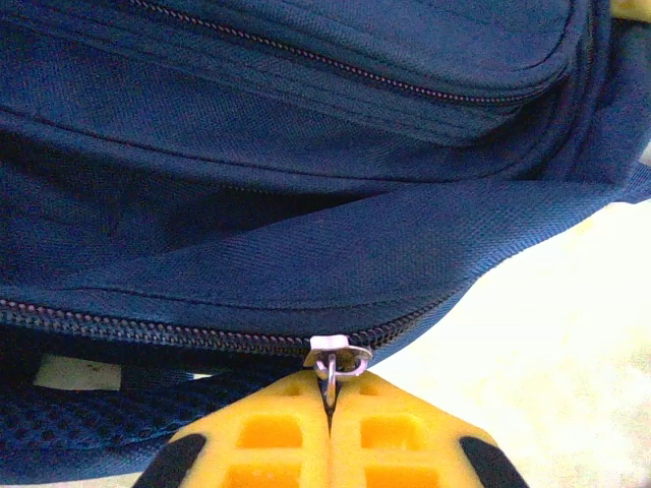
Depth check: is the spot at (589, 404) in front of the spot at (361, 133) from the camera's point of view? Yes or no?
No
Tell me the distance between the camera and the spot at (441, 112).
Roughly 11.9 centimeters
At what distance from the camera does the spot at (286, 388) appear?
Roughly 8.0 centimeters
